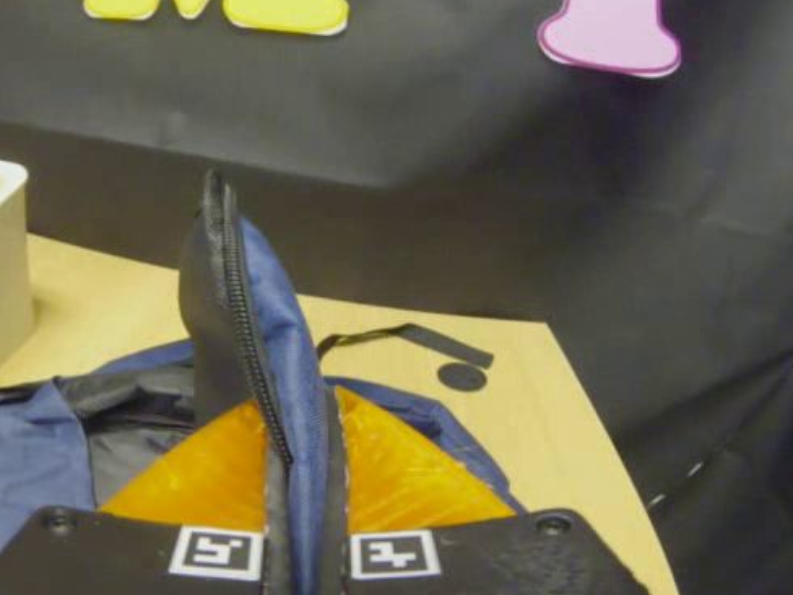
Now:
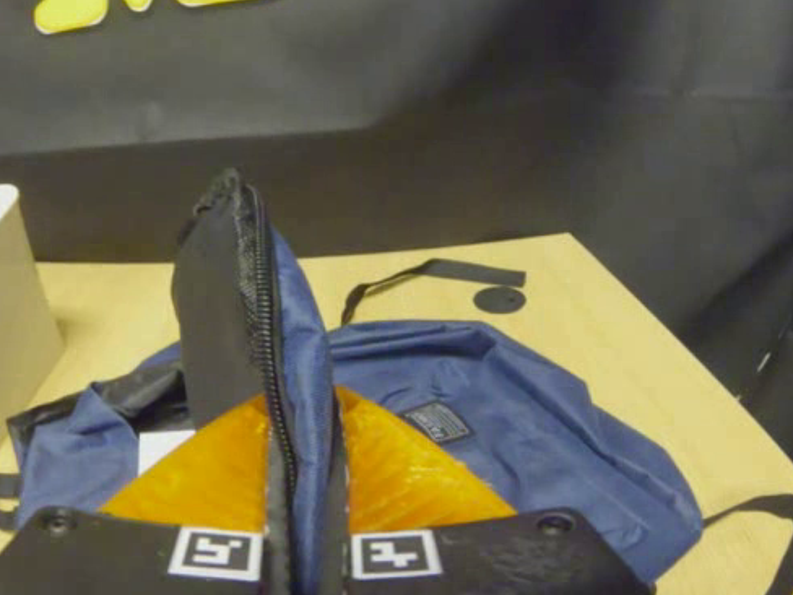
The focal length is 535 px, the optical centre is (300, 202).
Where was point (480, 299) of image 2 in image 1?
[443, 373]
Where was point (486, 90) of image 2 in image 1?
[503, 173]
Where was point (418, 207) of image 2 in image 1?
[405, 269]
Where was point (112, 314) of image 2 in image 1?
[89, 308]
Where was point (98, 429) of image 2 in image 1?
[49, 422]
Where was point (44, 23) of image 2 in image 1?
[92, 6]
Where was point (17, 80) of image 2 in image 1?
[52, 55]
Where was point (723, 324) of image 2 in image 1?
[665, 434]
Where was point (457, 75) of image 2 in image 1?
[479, 153]
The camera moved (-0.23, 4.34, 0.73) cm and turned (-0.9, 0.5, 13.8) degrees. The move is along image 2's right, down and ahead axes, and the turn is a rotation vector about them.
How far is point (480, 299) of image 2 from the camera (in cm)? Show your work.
Same point in image 1: (443, 373)
Lens distortion: too large to triangulate
Depth ≈ 54.1 cm
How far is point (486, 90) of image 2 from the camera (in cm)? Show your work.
Same point in image 1: (503, 173)
Lens distortion: too large to triangulate
Depth ≈ 56.4 cm
